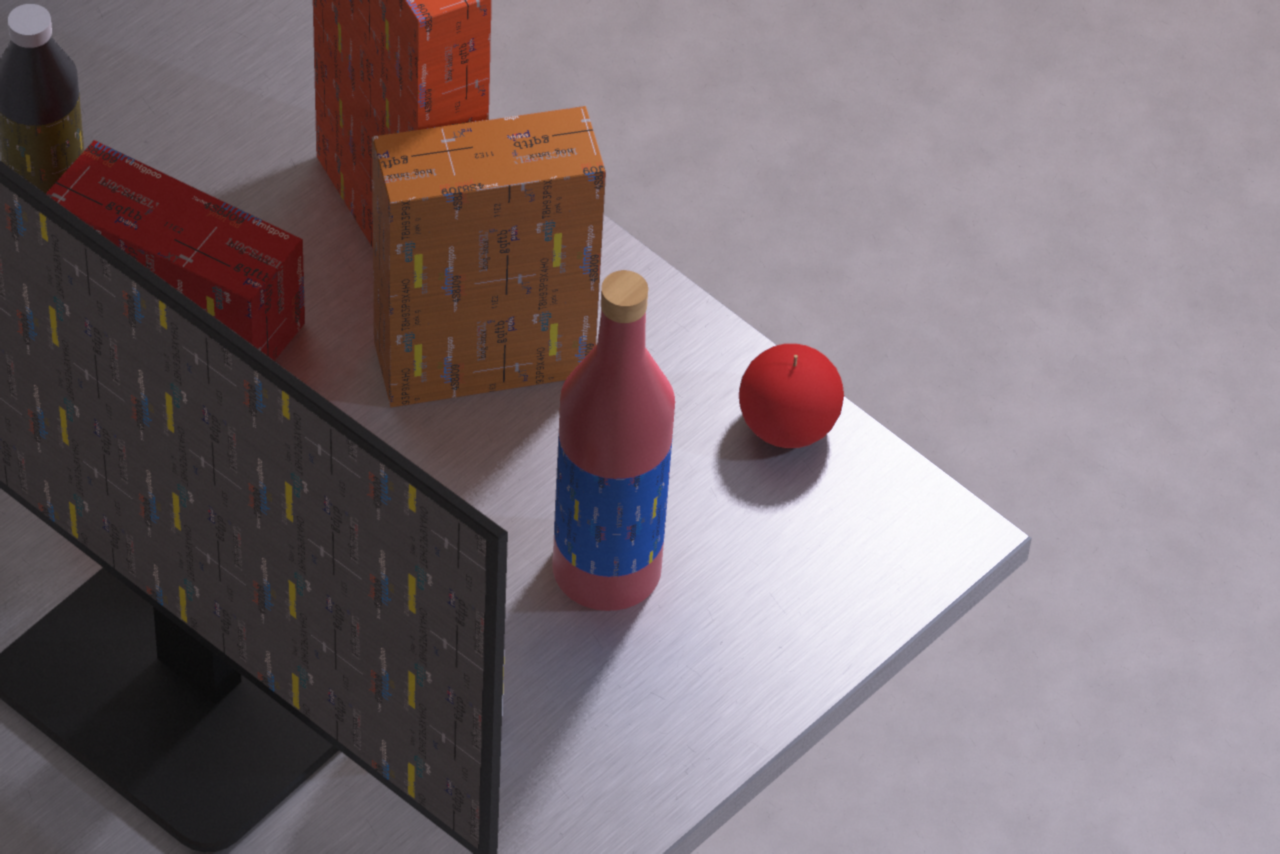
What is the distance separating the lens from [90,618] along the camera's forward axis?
289.3cm

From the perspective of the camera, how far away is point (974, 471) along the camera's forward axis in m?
3.970

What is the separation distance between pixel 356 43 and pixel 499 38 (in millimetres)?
1312

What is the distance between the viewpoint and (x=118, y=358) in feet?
8.567

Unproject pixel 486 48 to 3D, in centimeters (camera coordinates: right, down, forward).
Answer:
(-10.4, -25.7, 288.6)

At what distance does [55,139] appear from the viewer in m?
3.043

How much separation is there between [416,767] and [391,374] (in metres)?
0.412

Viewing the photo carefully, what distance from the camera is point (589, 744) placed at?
9.382 ft

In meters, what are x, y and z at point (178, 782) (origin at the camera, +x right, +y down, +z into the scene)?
(-0.305, 0.235, 2.815)

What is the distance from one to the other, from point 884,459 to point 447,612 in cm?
58.7

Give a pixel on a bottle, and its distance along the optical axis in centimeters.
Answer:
[613, 459], 279.4 centimeters

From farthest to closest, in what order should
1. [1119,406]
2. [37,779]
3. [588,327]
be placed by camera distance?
[1119,406] → [588,327] → [37,779]

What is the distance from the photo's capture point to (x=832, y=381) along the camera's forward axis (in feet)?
9.799

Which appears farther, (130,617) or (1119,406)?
(1119,406)

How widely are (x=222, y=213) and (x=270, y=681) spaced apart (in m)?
0.414

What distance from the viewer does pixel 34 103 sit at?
3010mm

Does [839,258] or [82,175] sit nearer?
[82,175]

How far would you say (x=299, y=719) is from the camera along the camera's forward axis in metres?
2.753
